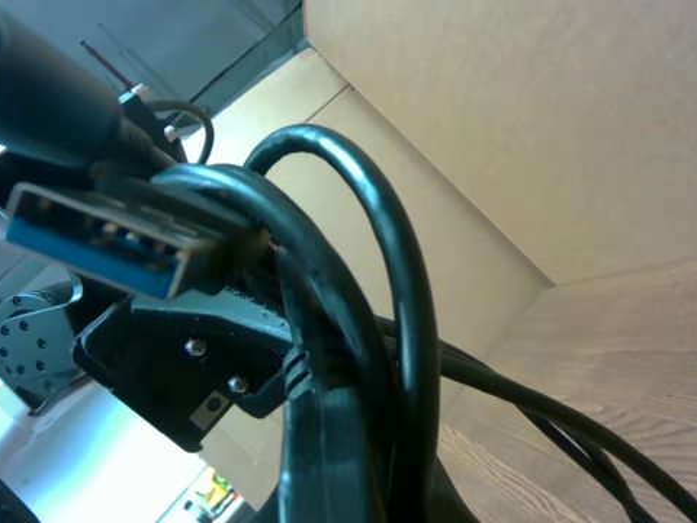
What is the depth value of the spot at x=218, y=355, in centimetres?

~17.2 centimetres

